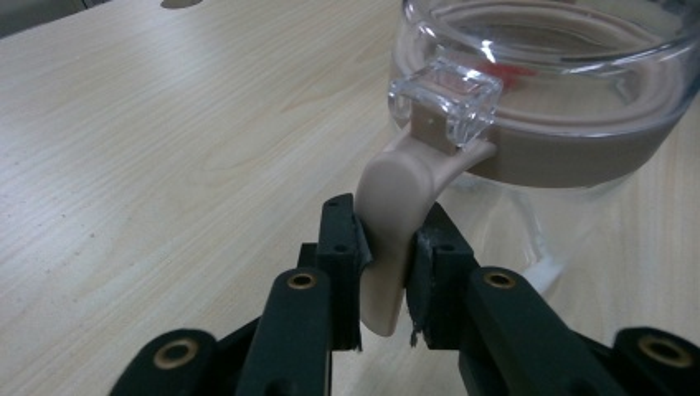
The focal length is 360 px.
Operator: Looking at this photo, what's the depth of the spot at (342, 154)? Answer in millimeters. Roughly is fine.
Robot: Approx. 218 mm
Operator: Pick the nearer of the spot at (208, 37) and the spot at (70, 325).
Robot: The spot at (70, 325)
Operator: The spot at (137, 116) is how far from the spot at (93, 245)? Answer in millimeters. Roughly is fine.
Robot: Approx. 113 mm
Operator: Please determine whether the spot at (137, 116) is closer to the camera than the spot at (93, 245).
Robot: No
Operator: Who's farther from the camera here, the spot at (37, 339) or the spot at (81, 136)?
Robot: The spot at (81, 136)
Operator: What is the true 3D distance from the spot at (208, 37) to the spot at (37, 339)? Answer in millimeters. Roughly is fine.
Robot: Approx. 287 mm
